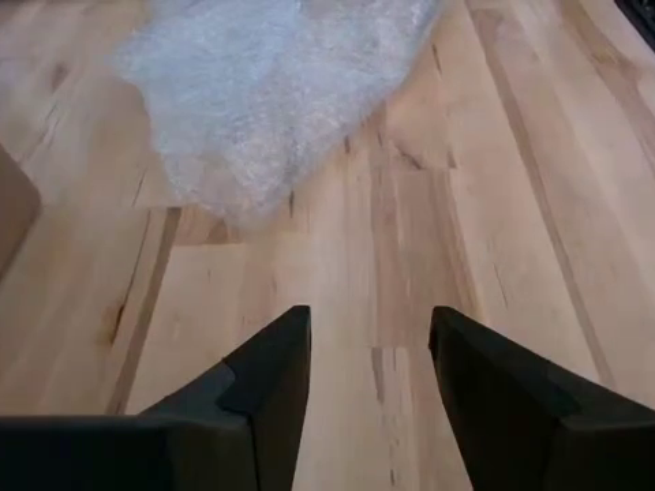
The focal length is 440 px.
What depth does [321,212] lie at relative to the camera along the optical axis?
0.258 metres

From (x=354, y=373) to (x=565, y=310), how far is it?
10.7cm

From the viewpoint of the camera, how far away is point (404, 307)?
217mm

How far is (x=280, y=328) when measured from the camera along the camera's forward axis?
3.58 inches

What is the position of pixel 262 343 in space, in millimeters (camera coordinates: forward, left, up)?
(82, 12, -18)

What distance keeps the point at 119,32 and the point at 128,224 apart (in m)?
0.241

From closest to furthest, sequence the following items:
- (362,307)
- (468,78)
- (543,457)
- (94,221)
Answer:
(543,457), (362,307), (94,221), (468,78)

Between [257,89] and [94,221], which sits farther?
[257,89]

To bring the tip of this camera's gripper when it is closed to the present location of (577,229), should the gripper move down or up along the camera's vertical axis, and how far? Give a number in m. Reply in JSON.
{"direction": "up", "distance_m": 0.029}

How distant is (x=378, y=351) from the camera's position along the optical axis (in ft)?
0.671

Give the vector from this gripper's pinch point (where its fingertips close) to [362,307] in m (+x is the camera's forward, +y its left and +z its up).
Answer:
(0.110, -0.005, -0.011)

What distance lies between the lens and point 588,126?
28.9 centimetres

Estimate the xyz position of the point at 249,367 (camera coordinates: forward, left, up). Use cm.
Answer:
(7.2, 1.3, -2.0)

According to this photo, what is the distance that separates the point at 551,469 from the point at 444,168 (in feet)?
0.762

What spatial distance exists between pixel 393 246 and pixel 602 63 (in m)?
0.241

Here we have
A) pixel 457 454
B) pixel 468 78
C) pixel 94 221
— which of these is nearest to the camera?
pixel 457 454

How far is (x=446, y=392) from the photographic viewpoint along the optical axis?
9.5 centimetres

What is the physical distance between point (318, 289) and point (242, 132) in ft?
0.448

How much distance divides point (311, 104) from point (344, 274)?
0.145 meters

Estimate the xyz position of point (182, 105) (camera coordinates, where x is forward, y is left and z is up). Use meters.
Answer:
(0.326, 0.106, 0.102)

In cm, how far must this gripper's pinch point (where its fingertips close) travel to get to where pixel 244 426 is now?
5.9

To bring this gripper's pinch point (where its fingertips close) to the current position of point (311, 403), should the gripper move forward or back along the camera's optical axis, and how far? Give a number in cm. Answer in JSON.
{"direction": "forward", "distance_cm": 8.3}

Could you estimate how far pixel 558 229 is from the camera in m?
0.239

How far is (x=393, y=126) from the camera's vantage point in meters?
0.300

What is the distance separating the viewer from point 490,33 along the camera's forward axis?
36.5cm

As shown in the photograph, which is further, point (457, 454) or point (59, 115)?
point (59, 115)

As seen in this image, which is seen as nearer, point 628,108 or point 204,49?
point 628,108
